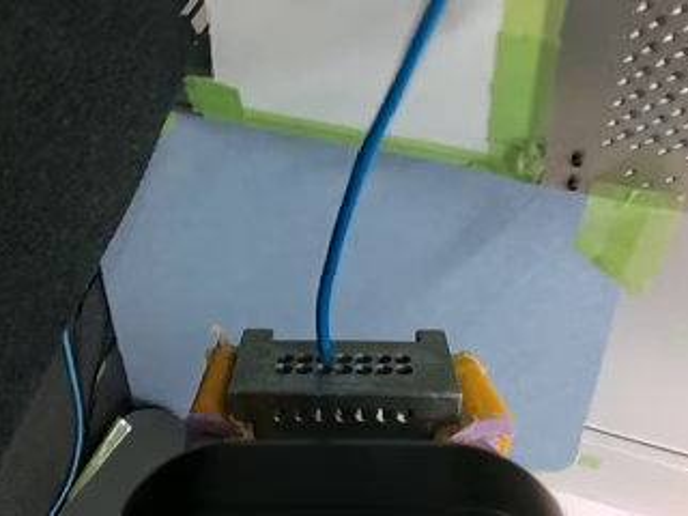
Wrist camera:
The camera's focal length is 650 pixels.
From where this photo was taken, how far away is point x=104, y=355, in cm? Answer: 91.0
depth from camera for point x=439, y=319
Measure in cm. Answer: 81.5
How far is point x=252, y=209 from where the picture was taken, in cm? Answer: 77.4
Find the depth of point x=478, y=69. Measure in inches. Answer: 19.4
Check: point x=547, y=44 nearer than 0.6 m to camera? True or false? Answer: True
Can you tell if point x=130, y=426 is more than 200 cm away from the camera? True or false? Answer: False
